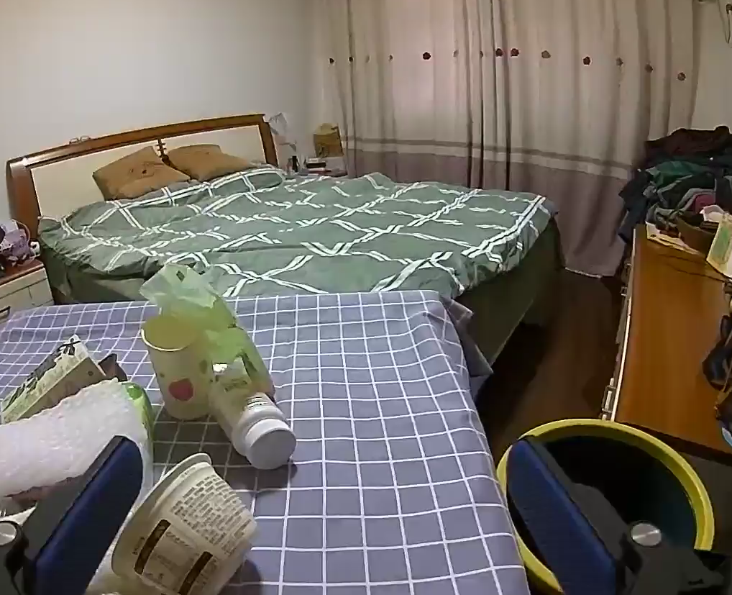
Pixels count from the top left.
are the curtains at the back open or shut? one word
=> shut
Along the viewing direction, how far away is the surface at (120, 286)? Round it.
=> 134 cm.
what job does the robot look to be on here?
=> probably clearing items off a table
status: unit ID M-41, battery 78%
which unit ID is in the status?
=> M-41
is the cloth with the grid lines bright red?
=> no, it's greyish purple with white lines
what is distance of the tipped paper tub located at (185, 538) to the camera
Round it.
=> 18 cm.
